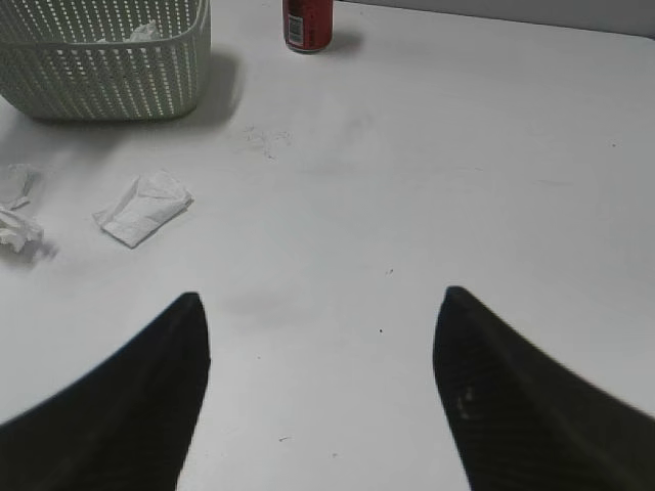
Input: Would you say the basket near (114, 72) sits under 0.9 metres away from the camera?
Output: Yes
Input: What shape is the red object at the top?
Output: It looks cylindrical.
Input: Range to the flatter wad near (144, 208)?
Output: The flatter wad near (144, 208) sits about 0.404 metres away.
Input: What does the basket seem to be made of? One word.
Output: Plastic
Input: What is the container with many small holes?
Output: It is a basket.
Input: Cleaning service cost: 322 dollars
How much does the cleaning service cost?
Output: The cleaning service costs 322 dollars.
Input: Camera-wise, the point at (143, 441) or the point at (510, 235), which is closer?
Output: Looks like the point at (143, 441).
